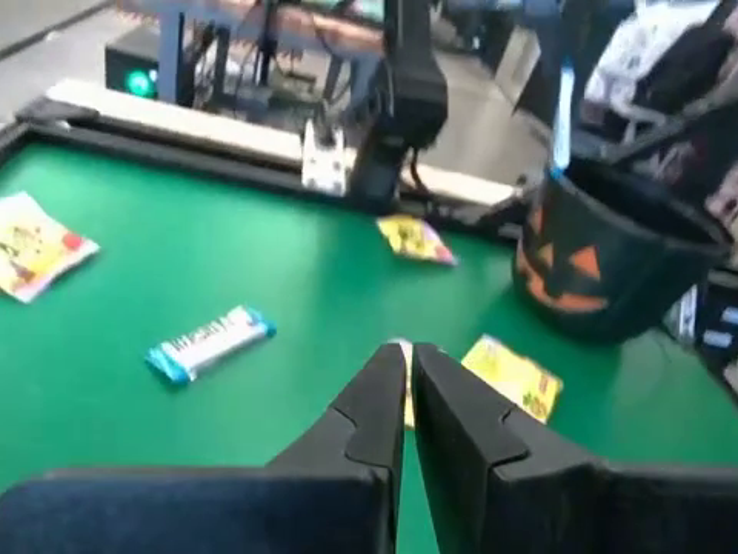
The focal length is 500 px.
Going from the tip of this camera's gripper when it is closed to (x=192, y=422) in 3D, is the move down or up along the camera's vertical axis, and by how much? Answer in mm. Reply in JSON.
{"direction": "down", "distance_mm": 71}

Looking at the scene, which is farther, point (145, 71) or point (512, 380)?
point (145, 71)

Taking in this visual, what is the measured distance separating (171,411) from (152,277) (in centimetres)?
13.3

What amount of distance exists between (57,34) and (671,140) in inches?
146.68

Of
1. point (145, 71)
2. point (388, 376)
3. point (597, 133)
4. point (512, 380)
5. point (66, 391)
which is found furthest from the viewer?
point (597, 133)

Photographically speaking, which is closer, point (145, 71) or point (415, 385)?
point (415, 385)

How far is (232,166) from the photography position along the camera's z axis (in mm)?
554

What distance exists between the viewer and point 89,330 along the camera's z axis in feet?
1.125

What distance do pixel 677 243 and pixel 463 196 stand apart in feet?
1.022

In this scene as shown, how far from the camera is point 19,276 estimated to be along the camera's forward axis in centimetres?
35.1

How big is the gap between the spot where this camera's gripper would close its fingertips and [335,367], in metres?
0.275

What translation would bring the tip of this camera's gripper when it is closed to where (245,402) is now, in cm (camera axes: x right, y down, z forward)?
(-9.2, 6.4, 22.2)

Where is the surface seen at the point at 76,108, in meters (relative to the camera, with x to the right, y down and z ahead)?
(-0.331, -0.190, 0.557)

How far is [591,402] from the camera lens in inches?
16.61

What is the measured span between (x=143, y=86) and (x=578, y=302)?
1960 mm

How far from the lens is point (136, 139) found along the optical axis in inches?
22.08

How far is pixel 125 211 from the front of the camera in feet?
1.514

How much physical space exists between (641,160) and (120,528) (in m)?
0.619

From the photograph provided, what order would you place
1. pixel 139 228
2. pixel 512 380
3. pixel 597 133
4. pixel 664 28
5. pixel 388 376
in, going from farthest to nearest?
pixel 664 28 > pixel 597 133 > pixel 139 228 > pixel 512 380 > pixel 388 376

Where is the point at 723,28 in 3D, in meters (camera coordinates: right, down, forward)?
(1.721, -1.206, 2.413)

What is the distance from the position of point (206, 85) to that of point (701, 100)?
87.23 inches

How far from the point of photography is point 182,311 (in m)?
0.380

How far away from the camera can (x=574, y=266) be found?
1.450 ft

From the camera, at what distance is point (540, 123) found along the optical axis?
376.3 centimetres

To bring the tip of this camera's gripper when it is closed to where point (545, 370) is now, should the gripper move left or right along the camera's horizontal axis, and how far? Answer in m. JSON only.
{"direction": "right", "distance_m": 0.146}

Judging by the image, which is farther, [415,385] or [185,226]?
[185,226]

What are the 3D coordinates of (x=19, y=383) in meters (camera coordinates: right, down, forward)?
(-0.212, 0.065, 0.297)
